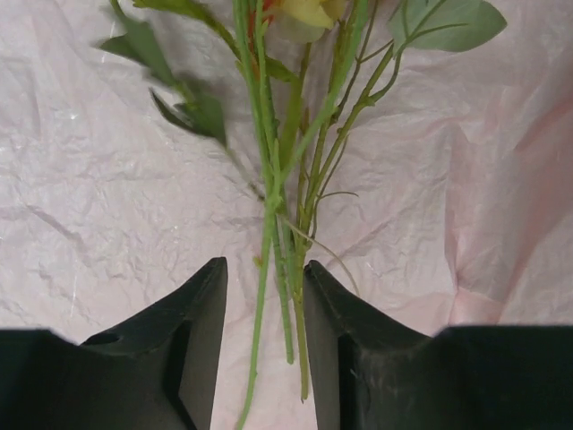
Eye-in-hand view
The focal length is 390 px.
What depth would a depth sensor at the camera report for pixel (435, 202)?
241mm
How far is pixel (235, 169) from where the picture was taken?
235mm
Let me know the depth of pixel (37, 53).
202mm
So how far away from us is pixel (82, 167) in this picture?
230mm
